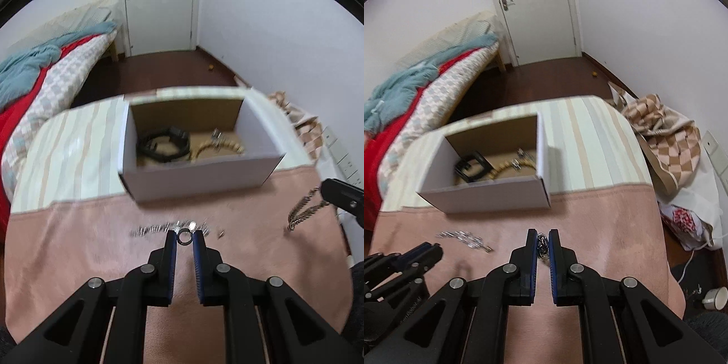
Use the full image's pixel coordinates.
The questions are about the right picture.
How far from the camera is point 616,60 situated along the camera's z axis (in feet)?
3.468

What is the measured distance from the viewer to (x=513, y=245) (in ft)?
0.665

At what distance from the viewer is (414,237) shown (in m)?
0.225

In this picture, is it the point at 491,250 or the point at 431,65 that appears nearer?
the point at 491,250

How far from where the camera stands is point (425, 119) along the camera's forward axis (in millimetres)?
491

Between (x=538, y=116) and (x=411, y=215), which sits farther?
(x=411, y=215)

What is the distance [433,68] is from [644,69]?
1253mm

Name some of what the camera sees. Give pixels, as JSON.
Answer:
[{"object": "chain", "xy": [543, 244]}]

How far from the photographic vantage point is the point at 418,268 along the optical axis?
10.4 centimetres

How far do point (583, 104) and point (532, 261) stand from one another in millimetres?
351

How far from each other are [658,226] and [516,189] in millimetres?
186

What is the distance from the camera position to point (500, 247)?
20.3cm

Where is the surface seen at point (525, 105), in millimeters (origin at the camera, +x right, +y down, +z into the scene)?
(-46, -179, 377)

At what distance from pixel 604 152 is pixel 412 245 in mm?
360

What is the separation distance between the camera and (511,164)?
0.272 meters

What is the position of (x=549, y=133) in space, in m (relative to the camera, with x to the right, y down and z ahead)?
(0.008, -0.087, 0.307)

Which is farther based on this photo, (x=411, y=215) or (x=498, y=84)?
(x=498, y=84)

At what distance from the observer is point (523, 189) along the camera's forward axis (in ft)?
0.617
